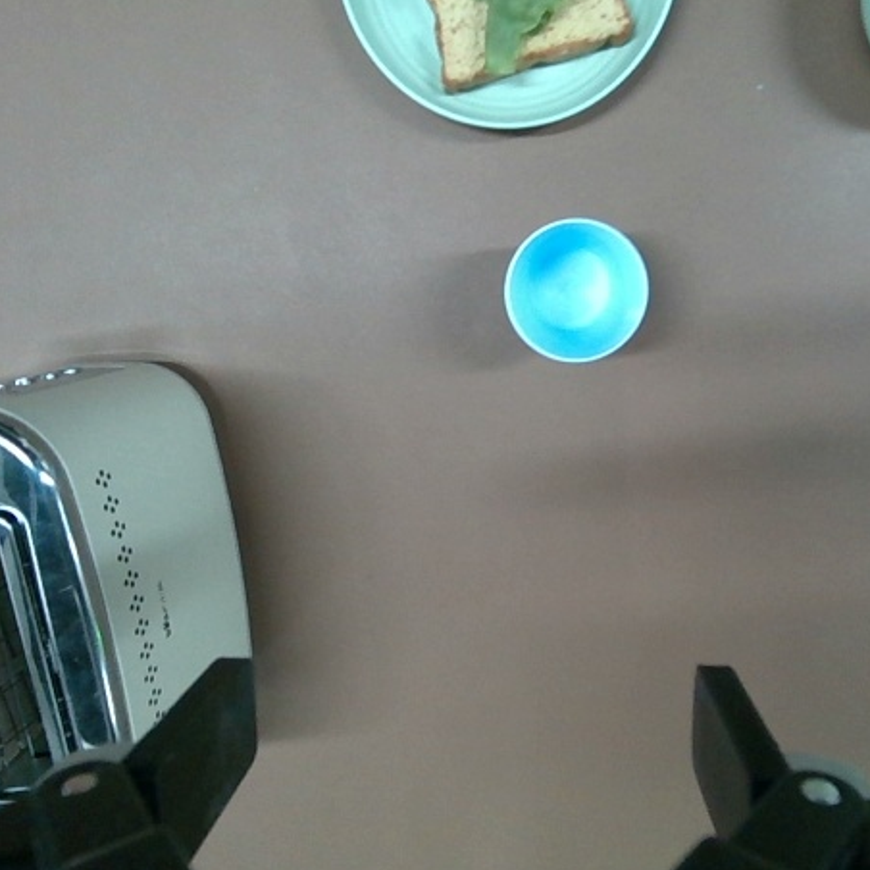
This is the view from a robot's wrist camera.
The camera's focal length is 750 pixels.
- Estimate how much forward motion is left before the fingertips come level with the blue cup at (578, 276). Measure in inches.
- Close to 12.6 inches.
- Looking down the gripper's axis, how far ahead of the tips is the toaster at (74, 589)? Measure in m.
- I'd say 0.175 meters.
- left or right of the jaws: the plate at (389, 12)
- Looks like left.
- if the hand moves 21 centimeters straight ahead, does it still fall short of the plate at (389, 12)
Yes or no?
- Yes
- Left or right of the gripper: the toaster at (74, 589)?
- The toaster at (74, 589)? left.
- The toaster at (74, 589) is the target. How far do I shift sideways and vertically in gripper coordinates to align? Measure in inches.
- Go 7.8 inches left and 1.2 inches down.
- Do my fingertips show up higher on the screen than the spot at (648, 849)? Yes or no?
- Yes.
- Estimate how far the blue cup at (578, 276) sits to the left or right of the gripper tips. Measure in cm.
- I'd say 4.5 centimeters right.
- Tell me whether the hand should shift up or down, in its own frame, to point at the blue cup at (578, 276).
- It's up in the gripper's frame.
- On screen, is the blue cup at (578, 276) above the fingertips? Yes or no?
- Yes.
